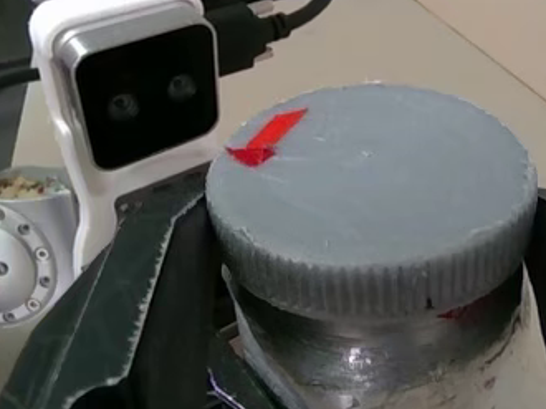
From the image, the width of the grey lid is estimated at 4.4 centimeters.
The distance from the camera to the grey lid is 8.7 centimeters.
